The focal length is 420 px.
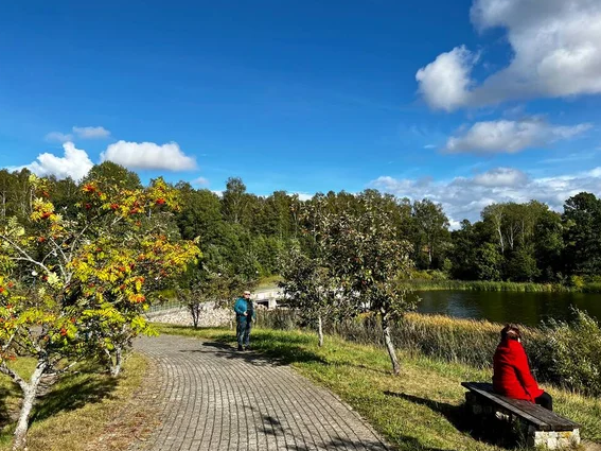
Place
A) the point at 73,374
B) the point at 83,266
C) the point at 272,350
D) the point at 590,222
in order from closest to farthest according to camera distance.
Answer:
the point at 83,266 < the point at 73,374 < the point at 272,350 < the point at 590,222

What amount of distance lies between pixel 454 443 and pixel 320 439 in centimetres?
205

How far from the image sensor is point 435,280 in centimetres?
6697

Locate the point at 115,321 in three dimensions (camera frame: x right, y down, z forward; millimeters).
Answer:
(-2652, 1366, 6059)

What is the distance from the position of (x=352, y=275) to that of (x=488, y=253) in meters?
66.7

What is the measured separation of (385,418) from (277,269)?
11791 millimetres

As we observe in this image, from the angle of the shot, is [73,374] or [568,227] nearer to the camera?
[73,374]

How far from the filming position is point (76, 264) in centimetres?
614

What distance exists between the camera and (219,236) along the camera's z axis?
55851 millimetres

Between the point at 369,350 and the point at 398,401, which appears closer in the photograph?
the point at 398,401

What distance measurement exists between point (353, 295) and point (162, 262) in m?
5.08

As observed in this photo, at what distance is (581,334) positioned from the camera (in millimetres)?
13928

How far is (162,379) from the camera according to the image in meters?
10.9

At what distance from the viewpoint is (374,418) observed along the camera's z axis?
7.44 m

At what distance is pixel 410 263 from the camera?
35.6ft

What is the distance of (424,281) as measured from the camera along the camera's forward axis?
6560 cm

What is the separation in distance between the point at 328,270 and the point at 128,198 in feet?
18.2

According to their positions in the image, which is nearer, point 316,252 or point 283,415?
point 283,415

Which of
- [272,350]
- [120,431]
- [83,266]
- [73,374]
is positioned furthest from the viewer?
[272,350]

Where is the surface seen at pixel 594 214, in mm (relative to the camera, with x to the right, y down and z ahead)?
(41914, -1493, 60249)

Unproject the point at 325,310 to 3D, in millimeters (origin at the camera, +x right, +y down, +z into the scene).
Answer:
(768, 2562, 12759)

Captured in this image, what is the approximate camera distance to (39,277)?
769cm

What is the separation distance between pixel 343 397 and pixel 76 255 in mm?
5873
